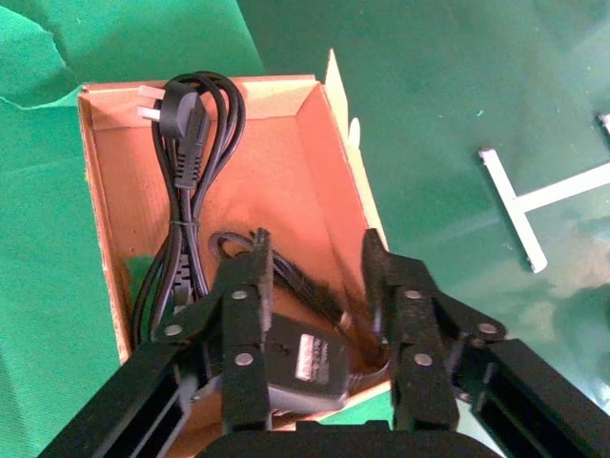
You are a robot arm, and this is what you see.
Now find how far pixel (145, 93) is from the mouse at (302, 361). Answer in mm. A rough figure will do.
Around 203 millimetres.
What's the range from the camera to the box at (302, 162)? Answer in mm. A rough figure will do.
About 376 millimetres.
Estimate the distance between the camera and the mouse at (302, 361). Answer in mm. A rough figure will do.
I'd estimate 263 millimetres.
